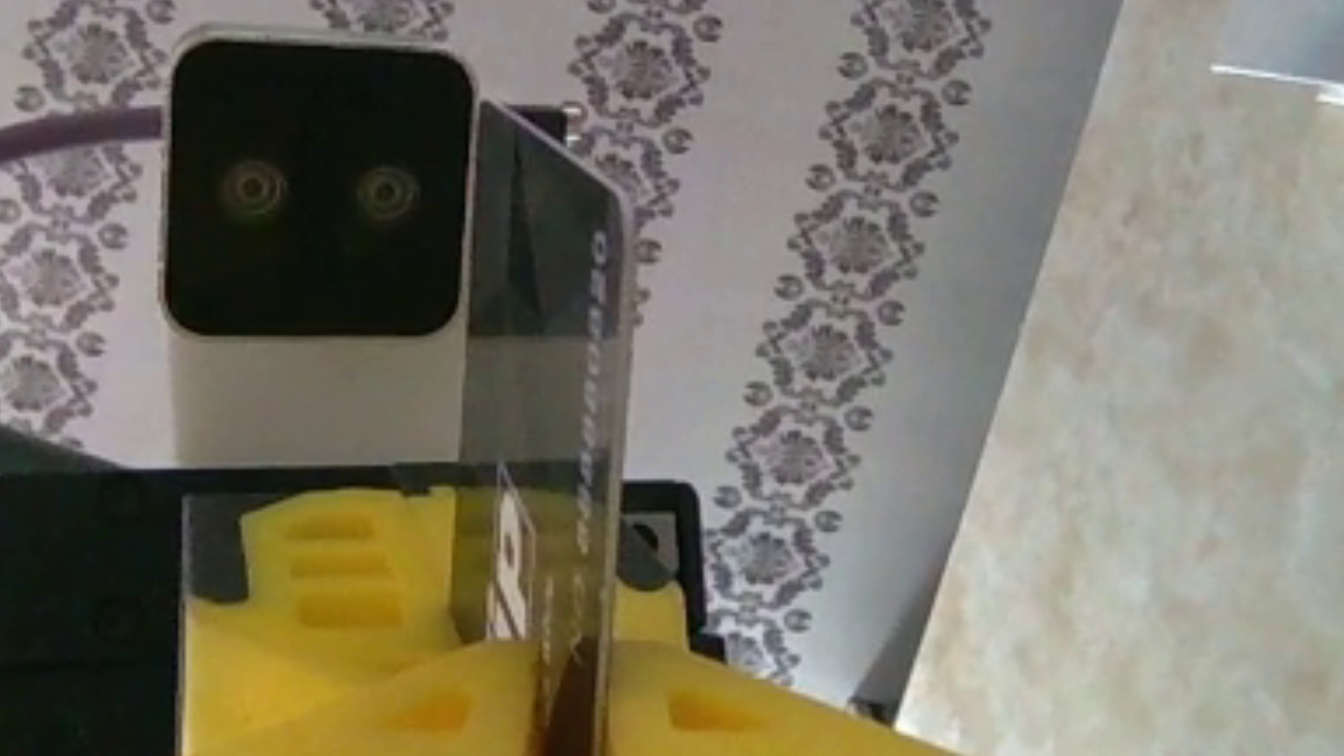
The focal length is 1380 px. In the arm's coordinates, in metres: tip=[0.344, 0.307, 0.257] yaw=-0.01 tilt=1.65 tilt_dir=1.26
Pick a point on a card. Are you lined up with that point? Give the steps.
Card: at (547, 390)
Where the gripper would land if lowered vertically: right of the image
Gap right in the image ≈ 0.018 m, after correcting for the viewing angle (in raw pixels, the point is left of the landing spot)
Gap up in the image ≈ 0.012 m
Image right, in the arm's axes = (cos(yaw), sin(yaw)) = (cos(-0.01), sin(-0.01)) = (1.000, -0.010)
Image up, in the arm's axes = (-sin(yaw), cos(yaw)) = (0.010, 1.000)
Move = gap right × image right + gap up × image up = 0.018 × (1.000, -0.010) + 0.012 × (0.010, 1.000) = (0.018, 0.012) m
Goal = tip + move = (0.344, 0.307) + (0.018, 0.012) = (0.362, 0.319) m
Distance to move = √(0.018² + 0.012²) = 0.022 m
Lined up (within 0.02 m)? 0.022 ≥ 0.02, so no
